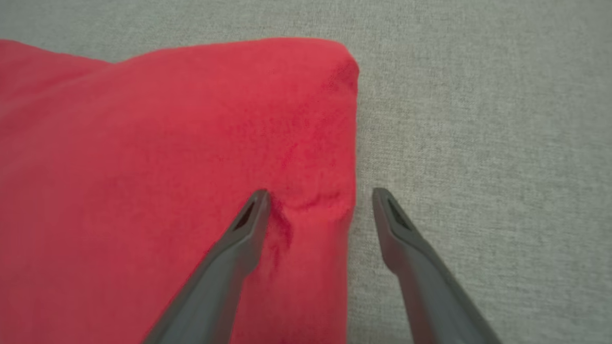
[request] what is distance of pixel x=416, y=85 to the camera
[reply] 14.2 cm
[request] Distance of pixel x=513, y=118 relative to pixel x=416, y=85?
[reply] 5.3 cm
[request] Straight-line distance, pixel x=535, y=334 to pixel x=217, y=314?
[reply] 12.5 cm
[request] Looking at this photo, would you say pixel x=535, y=334 is nearer to the camera than pixel x=513, y=118?
[reply] Yes
